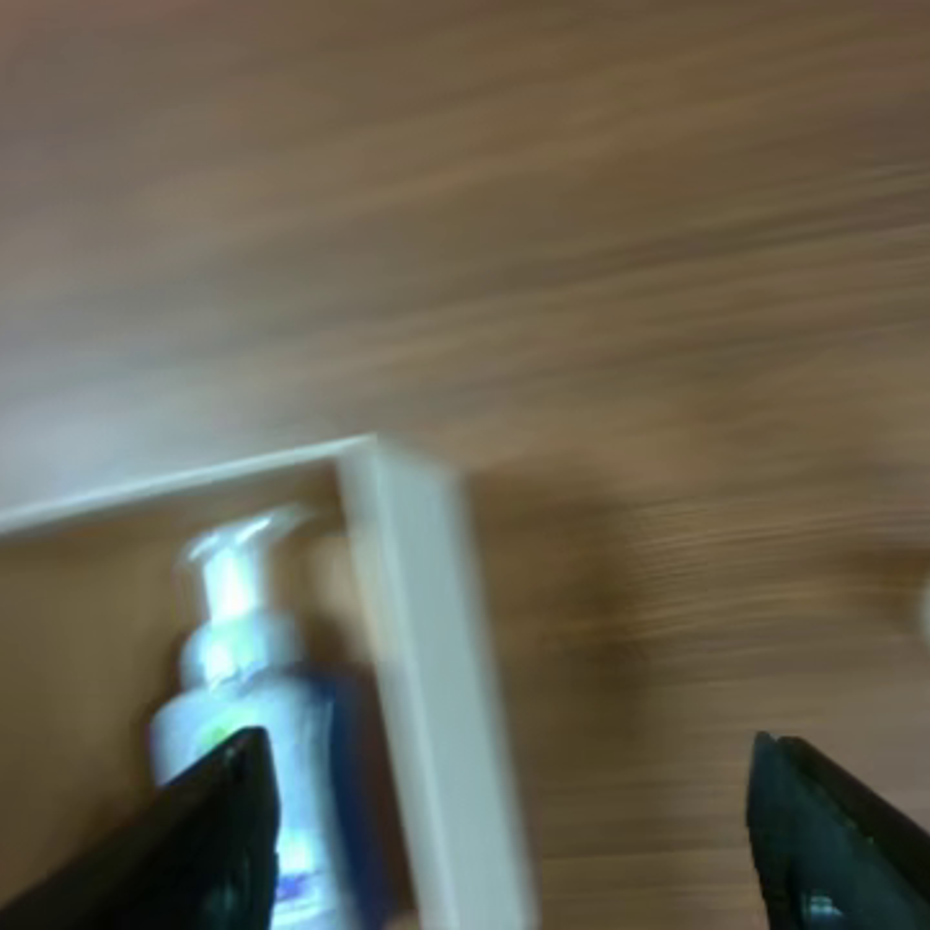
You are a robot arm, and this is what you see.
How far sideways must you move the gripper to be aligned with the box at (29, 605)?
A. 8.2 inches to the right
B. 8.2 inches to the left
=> B
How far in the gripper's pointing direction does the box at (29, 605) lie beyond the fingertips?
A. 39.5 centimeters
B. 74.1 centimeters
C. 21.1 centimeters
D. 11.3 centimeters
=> C
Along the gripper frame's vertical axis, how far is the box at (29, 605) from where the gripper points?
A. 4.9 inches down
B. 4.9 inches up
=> A
